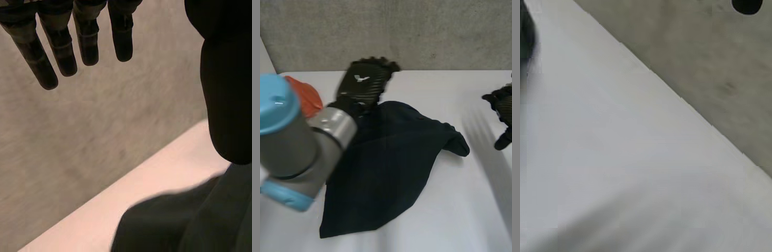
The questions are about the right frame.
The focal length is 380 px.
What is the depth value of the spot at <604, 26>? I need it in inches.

Roughly 30.4 in.

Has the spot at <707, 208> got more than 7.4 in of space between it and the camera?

Yep

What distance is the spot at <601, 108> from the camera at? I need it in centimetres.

Maybe 46.7 cm.

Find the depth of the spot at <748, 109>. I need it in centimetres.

Depth: 66.6 cm.

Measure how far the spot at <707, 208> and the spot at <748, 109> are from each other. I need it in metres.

They're about 0.293 m apart.

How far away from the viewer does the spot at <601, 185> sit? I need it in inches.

About 13.5 in from the camera.

